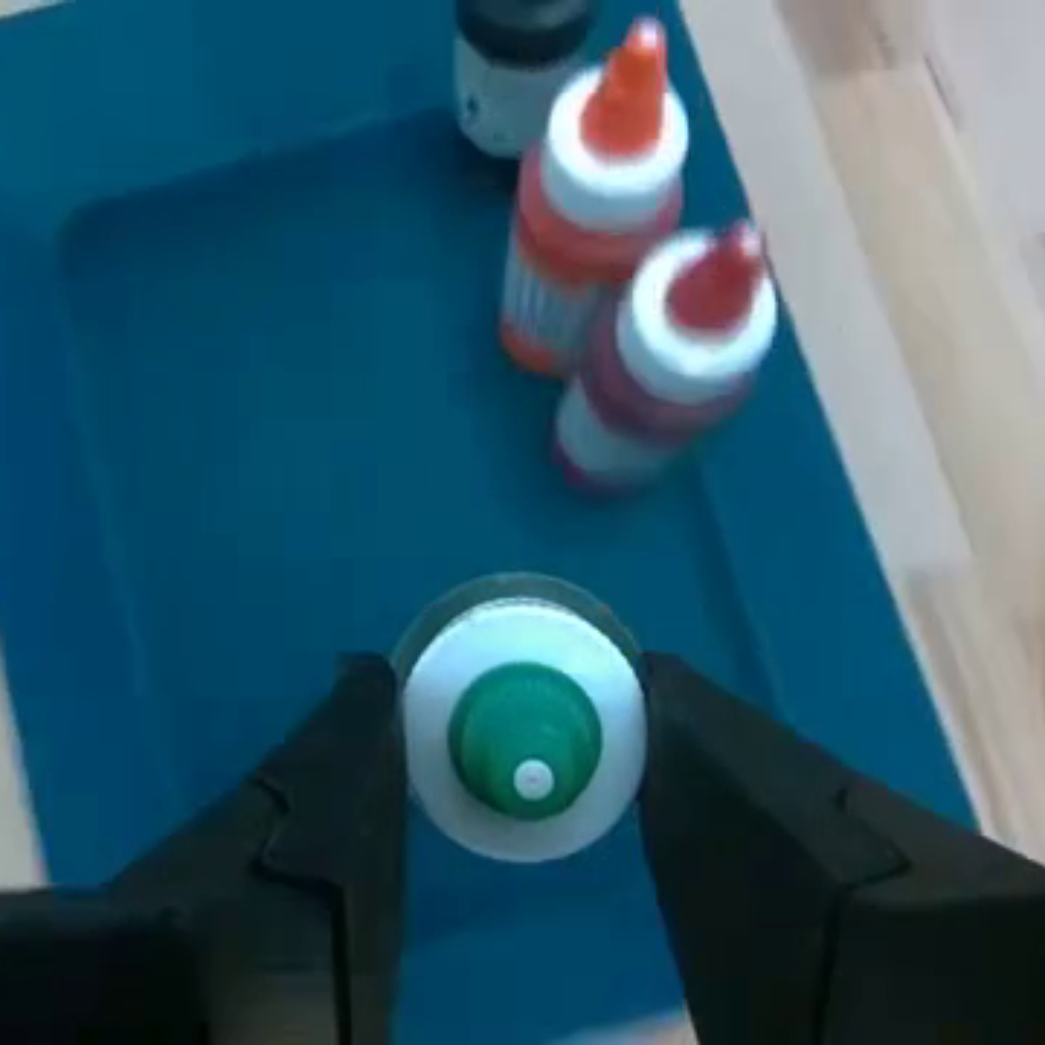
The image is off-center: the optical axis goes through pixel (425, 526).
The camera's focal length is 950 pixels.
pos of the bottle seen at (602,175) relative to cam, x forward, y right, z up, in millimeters (179, 33, 67)
